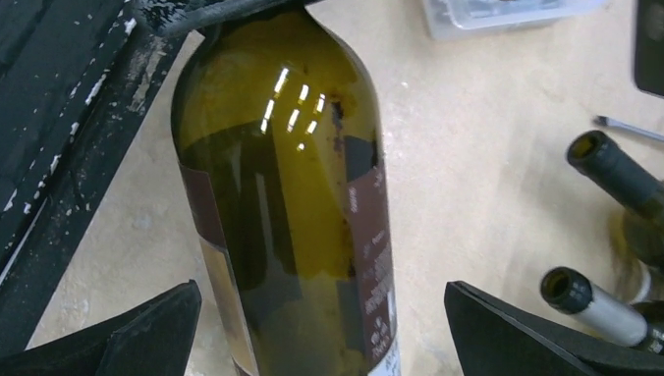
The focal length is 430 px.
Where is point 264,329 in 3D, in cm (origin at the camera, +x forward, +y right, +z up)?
(14.8, -2.3, -4.9)

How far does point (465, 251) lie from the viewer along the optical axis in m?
0.31

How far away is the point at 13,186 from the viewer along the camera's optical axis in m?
0.21

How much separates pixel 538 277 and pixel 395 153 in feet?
0.50

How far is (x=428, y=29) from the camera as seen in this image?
1.008ft

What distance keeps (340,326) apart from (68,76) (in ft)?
0.63

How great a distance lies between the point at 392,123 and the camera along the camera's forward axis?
0.29m

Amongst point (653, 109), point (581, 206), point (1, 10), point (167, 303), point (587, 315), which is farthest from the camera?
point (653, 109)

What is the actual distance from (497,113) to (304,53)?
239 mm

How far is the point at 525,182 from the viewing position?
33.0cm

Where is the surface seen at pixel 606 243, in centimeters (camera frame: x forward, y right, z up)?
(35.7, 23.1, -4.7)

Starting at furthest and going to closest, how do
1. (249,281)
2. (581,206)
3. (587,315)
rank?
(581,206)
(587,315)
(249,281)

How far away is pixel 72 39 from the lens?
0.734ft

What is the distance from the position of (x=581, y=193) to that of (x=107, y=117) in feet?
1.16

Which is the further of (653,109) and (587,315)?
(653,109)

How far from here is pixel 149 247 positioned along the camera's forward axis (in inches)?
9.25

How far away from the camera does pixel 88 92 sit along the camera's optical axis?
0.23 metres

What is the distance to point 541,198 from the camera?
0.33m

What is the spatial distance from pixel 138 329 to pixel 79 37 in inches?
7.65

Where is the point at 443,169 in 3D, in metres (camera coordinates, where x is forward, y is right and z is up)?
(0.304, 0.079, 0.013)

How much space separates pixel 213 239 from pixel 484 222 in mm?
231

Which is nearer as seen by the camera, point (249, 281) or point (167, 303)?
point (167, 303)

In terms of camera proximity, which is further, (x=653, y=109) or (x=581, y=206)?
(x=653, y=109)
